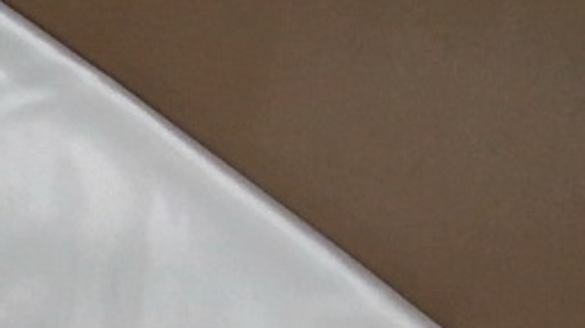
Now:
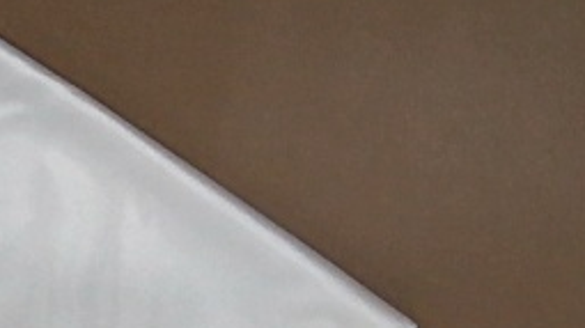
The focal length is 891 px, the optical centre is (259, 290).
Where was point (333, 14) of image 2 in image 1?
[383, 7]
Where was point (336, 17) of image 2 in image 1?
[385, 9]
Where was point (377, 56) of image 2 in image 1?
[427, 53]
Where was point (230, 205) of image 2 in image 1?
[265, 206]
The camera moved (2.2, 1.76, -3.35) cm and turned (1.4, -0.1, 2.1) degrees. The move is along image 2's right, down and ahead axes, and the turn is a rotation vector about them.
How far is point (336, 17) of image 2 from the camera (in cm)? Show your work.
In image 1: (385, 9)
Lens distortion: small
Without the rotation = (385, 9) rotated by (-1.4, 0.1, -2.1) degrees = (376, 28)
Shift in x = 376 - 336 = 40 px
Pixels from centre = 376 - 259 = 117 px
Depth = (focal length × move right - pixels from centre × move ahead) / shift = (891 × 2.2 - 117 × (-3.35)) / 40 = (1960.2 - (-391.95)) / 40 = 2352.15 / 40 = 58.8 cm
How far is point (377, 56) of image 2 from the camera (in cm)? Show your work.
In image 1: (427, 53)
Lens distortion: small
Without the rotation = (427, 53) rotated by (-1.4, 0.1, -2.1) degrees = (419, 70)
Shift in x = 419 - 377 = 42 px
Pixels from centre = 419 - 259 = 160 px
Depth = (focal length × move right - pixels from centre × move ahead) / shift = (891 × 2.2 - 160 × (-3.35)) / 42 = (1960.2 - (-536)) / 42 = 2496.2 / 42 = 59.4 cm
